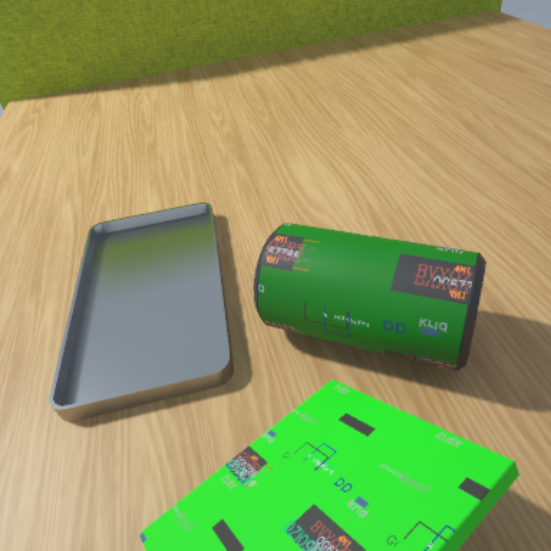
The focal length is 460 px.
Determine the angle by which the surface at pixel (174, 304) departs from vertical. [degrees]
Approximately 90 deg
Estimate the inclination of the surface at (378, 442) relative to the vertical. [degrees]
Approximately 63 deg
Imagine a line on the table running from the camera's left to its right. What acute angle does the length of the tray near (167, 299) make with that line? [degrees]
Approximately 80 deg
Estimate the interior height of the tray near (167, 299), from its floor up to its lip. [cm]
Approximately 1.0 cm
